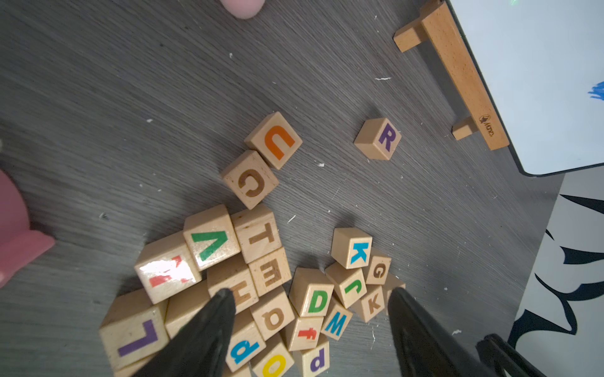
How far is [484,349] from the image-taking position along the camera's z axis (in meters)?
0.215

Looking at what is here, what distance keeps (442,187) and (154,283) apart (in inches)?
13.73

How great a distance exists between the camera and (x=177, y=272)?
5.33 inches

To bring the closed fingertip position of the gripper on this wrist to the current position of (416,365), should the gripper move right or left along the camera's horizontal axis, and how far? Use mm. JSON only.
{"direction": "right", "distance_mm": 35}

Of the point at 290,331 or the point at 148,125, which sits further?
the point at 290,331

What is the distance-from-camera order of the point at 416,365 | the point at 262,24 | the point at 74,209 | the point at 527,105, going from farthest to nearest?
the point at 527,105 → the point at 262,24 → the point at 74,209 → the point at 416,365

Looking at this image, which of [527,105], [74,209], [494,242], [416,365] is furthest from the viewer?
[494,242]

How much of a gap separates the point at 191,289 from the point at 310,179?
0.128m

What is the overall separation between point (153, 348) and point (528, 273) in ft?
2.607

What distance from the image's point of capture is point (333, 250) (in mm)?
224

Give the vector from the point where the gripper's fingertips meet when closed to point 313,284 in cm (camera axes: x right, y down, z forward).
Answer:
(0.6, 3.5, 9.3)

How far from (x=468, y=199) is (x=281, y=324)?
348 mm

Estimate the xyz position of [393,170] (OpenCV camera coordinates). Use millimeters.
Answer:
(106, -13, 259)

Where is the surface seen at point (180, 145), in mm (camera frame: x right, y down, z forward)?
(-91, -25, 152)

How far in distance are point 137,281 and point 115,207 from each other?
0.052 meters

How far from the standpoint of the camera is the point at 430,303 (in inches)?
13.24

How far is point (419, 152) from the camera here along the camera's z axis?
27.7 centimetres

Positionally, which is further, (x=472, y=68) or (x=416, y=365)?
(x=472, y=68)

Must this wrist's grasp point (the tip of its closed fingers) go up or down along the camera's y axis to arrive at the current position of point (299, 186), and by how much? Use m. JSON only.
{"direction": "up", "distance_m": 0.047}

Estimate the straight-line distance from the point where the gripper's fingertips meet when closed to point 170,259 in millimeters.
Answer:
94

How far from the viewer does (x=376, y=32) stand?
22.1 cm

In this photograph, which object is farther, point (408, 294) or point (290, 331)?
point (290, 331)

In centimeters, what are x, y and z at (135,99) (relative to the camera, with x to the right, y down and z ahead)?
(-11.2, -5.0, 13.7)

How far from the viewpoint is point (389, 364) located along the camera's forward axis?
12.01 inches

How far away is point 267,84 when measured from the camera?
17.5 centimetres

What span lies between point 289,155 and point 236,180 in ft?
0.142

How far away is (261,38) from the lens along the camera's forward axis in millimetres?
169
